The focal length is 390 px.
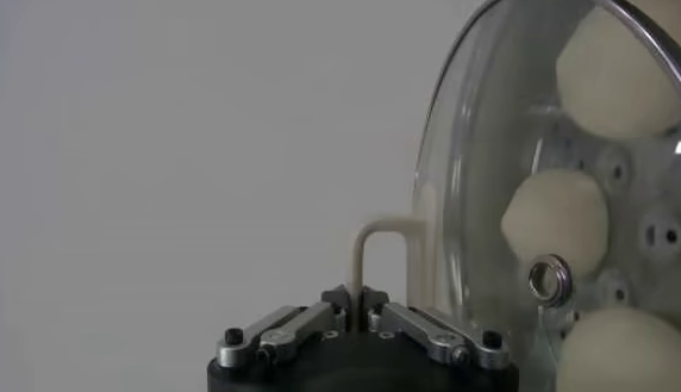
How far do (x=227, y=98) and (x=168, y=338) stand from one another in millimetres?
292

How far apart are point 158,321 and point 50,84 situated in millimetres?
310

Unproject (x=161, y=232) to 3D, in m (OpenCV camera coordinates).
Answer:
(-0.210, 0.043, 0.451)

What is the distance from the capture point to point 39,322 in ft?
1.489

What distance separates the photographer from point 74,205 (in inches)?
17.92

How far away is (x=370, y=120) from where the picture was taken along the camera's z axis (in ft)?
1.528

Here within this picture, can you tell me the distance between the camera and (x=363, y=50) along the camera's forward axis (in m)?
0.465

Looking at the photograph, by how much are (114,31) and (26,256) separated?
288 mm

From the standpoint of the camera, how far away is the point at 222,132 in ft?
1.487

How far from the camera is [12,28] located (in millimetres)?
454

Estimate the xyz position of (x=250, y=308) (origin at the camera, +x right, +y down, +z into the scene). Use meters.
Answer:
(-0.106, 0.131, 0.454)

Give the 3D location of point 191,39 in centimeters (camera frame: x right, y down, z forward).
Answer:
(-17.5, -18.2, 45.4)

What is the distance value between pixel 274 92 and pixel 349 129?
0.098 m

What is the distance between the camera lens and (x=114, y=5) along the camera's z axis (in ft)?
1.497

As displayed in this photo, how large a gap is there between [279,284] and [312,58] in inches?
10.48

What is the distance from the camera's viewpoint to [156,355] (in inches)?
17.93

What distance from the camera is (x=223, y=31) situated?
0.455 metres

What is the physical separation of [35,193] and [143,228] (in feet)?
0.459
